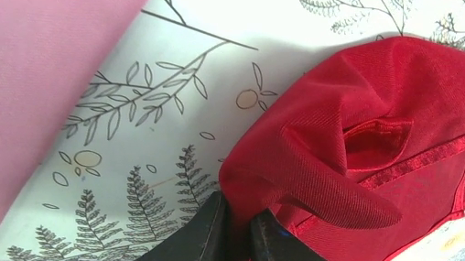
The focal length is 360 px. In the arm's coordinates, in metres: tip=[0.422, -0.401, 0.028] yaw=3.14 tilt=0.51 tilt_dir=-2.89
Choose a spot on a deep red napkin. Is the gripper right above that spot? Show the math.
Deep red napkin: at (363, 157)
Spot straight below the gripper: (228, 189)
Gap right in the image ≈ 0.061 m
Gap up in the image ≈ 0.005 m
Image right, in the arm's axes = (cos(yaw), sin(yaw)) = (cos(3.14), sin(3.14)) = (-1.000, 0.002)
Image up, in the arm's axes = (-sin(yaw), cos(yaw)) = (-0.002, -1.000)
Move = gap right × image right + gap up × image up = 0.061 × (-1.000, 0.002) + 0.005 × (-0.002, -1.000) = (-0.061, -0.005) m
Target = tip + move = (0.422, -0.401) + (-0.061, -0.005) = (0.361, -0.406) m
Length of the move = √((-0.061)² + (-0.005)²) = 0.061 m
Lined up (within 0.02 m)? 0.061 ≥ 0.02, so no
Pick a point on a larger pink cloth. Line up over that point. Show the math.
Larger pink cloth: at (47, 3)
Spot straight below the gripper: (228, 189)
Gap right in the image ≈ -0.044 m
Gap up in the image ≈ 0.088 m
Image right, in the arm's axes = (cos(yaw), sin(yaw)) = (cos(3.14), sin(3.14)) = (-1.000, 0.002)
Image up, in the arm's axes = (-sin(yaw), cos(yaw)) = (-0.002, -1.000)
Move = gap right × image right + gap up × image up = -0.044 × (-1.000, 0.002) + 0.088 × (-0.002, -1.000) = (0.044, -0.088) m
Target = tip + move = (0.422, -0.401) + (0.044, -0.088) = (0.466, -0.489) m
Length of the move = √(0.044² + (-0.088)²) = 0.098 m
Lined up before the move (within 0.02 m)? 0.098 ≥ 0.02, so no
